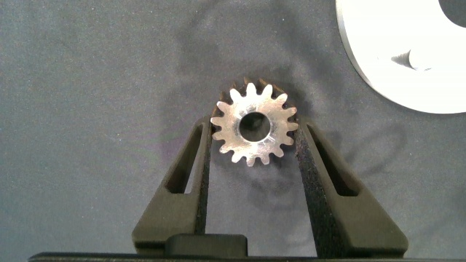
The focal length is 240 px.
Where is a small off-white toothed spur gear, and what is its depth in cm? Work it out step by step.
Position in the image: (255, 105)
Opposite edges: (249, 83), (259, 157)
Size in the image = sqrt((259 - 249)^2 + (157 - 83)^2) = 75 px
Actual size: about 4.0 cm
Distance = focal length * actual size / size in the image = 240 * 4.0 / 75 = 12.8 cm
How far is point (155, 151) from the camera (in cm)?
14.3
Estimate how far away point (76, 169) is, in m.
0.145
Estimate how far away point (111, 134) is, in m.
0.138
